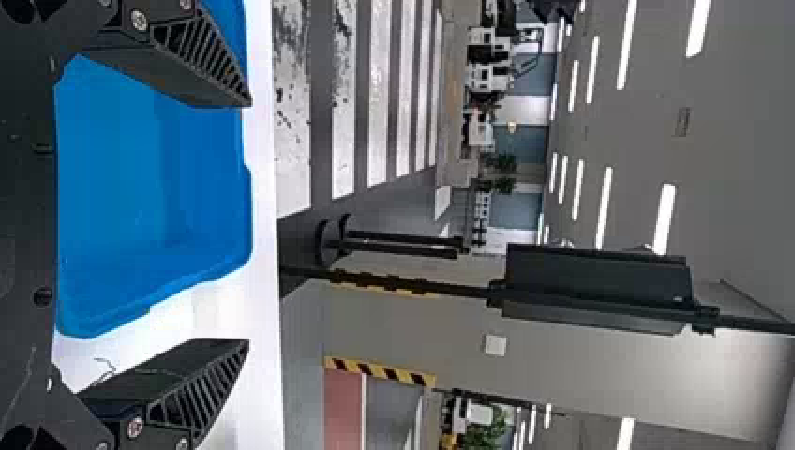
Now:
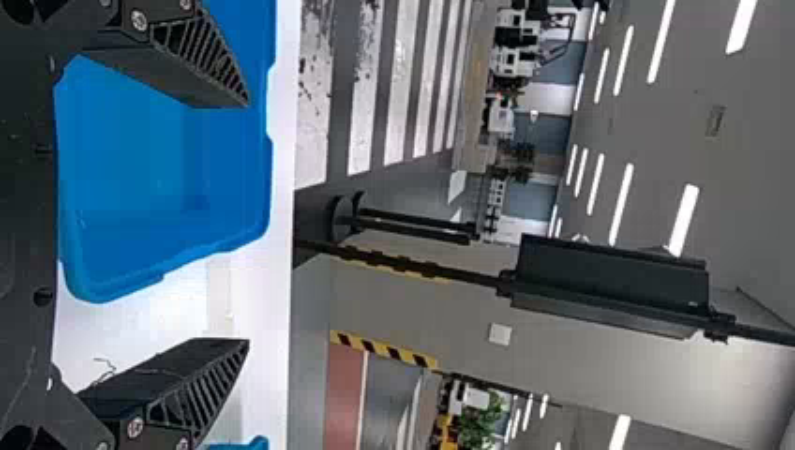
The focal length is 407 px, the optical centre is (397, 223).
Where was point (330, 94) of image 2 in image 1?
[310, 121]
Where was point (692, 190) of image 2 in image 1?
[670, 188]
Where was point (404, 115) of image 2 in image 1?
[384, 136]
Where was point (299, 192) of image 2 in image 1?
[283, 219]
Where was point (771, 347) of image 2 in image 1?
[757, 336]
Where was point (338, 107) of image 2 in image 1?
[318, 133]
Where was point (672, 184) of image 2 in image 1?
[651, 185]
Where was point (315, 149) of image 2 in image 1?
[298, 176]
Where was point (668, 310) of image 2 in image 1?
[655, 307]
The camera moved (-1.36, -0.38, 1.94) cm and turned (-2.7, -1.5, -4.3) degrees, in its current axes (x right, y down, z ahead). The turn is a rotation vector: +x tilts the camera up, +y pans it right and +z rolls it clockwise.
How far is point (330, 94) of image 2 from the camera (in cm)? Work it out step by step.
Same point in image 1: (310, 121)
Lens distortion: small
Corrected for the turn = (310, 121) rotated by (2.7, 1.5, 4.3) degrees = (329, 95)
Shift in x = 329 − 330 = -1 px, too small to triangulate
Estimated depth ≈ 234.1 cm
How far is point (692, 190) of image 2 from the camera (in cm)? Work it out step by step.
Same point in image 1: (670, 188)
Lens distortion: small
Corrected for the turn = (670, 188) rotated by (2.7, 1.5, 4.3) degrees = (690, 189)
Shift in x = 690 − 692 = -2 px, too small to triangulate
Estimated depth ≈ 374.4 cm
